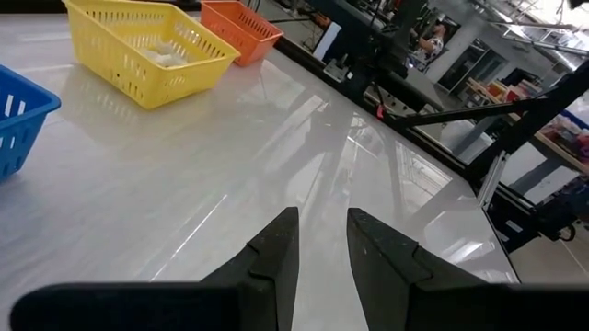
In this photo, does the spot at pixel (426, 141) lie less than 50 centimeters from the point the shot was taken from?
a) Yes
b) No
=> b
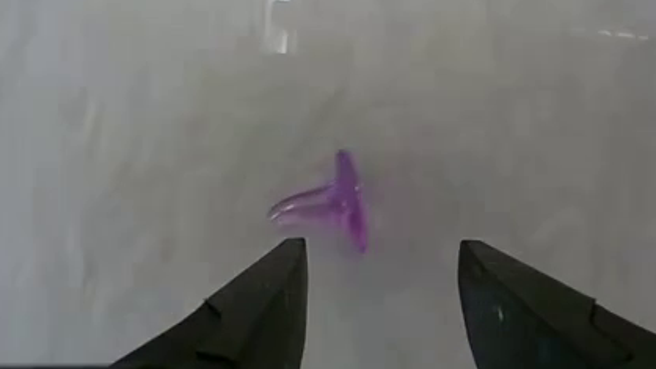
In this photo, does the spot at pixel (617, 335) lie less than 3 centimeters from the point the shot was taken from?
a) No
b) Yes
=> a
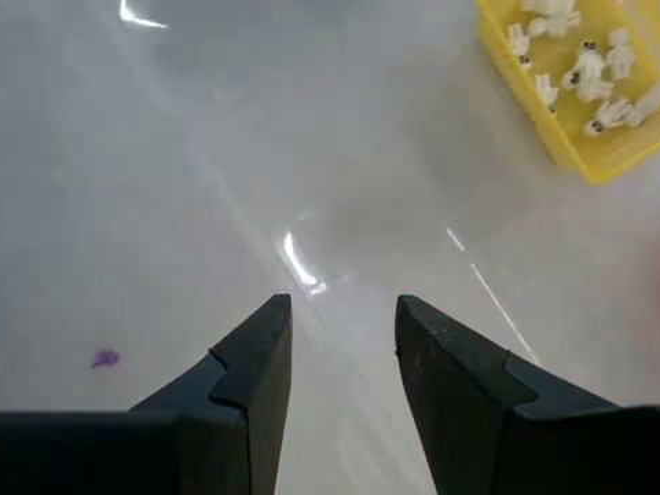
In this photo, does the spot at pixel (637, 101) lie less than 20 centimeters from the point the shot was taken from?
a) Yes
b) No
=> b
